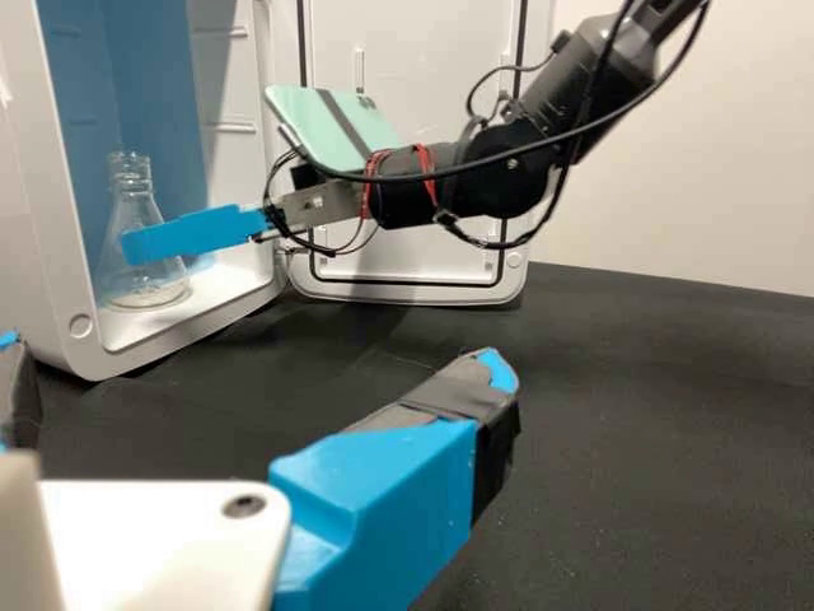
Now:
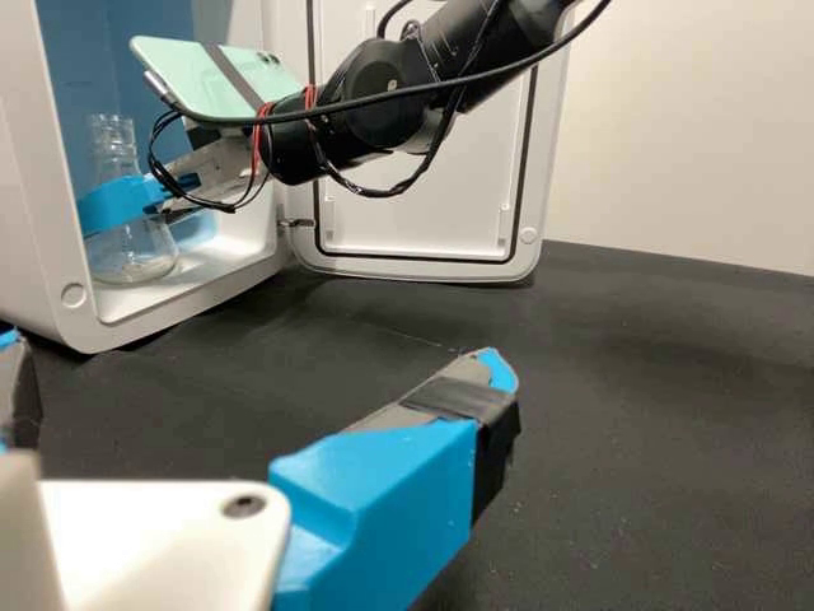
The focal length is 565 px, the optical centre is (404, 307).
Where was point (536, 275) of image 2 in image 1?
[522, 298]
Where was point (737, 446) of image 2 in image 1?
[710, 458]
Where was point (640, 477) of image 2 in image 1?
[617, 490]
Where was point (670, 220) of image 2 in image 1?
[653, 242]
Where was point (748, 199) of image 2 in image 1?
[726, 221]
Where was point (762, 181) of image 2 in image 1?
[738, 204]
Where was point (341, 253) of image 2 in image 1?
[334, 279]
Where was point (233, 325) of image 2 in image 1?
[231, 350]
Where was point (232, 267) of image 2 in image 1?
[233, 294]
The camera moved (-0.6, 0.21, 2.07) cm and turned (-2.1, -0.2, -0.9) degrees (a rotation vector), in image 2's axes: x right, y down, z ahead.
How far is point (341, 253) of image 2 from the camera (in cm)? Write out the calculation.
In image 1: (334, 279)
Lens distortion: small
Without the rotation = (334, 279) rotated by (2.1, 0.2, 0.9) degrees = (336, 257)
Parallax in x = 336 − 341 = -5 px, too small to triangulate
Depth ≈ 58.1 cm
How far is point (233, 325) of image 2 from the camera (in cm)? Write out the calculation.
In image 1: (231, 350)
Lens distortion: small
Without the rotation = (231, 350) rotated by (2.1, 0.2, 0.9) degrees = (233, 326)
Parallax in y = 326 − 325 = 1 px, too small to triangulate
Depth ≈ 45.3 cm
